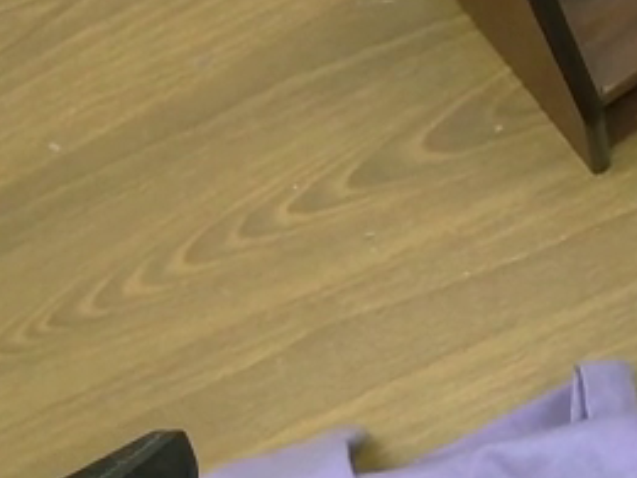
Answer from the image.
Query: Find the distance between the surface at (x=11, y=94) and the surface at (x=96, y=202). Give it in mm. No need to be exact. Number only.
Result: 82
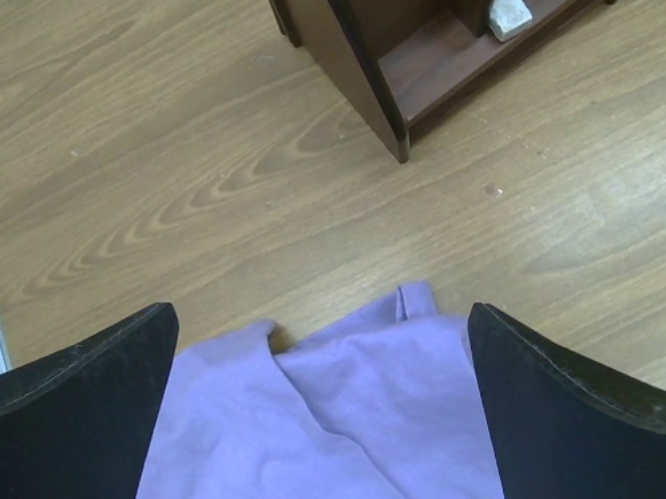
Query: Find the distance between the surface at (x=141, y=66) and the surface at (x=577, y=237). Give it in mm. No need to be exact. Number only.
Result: 342
